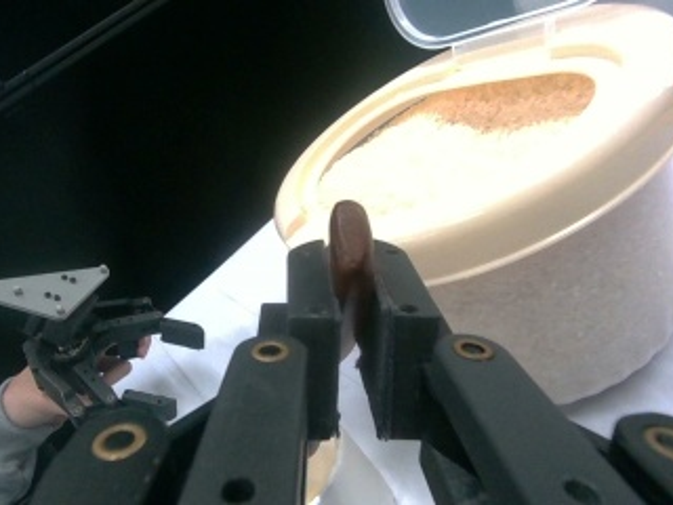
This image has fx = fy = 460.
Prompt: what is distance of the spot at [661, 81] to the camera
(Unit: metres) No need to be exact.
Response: about 0.17 m

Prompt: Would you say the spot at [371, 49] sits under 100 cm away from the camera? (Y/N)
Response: N

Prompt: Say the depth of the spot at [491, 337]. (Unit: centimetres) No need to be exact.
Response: about 20 cm

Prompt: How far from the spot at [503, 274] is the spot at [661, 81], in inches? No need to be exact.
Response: about 3 in

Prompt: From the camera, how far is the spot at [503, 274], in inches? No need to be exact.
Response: about 7 in

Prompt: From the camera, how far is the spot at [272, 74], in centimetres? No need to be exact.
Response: about 127 cm

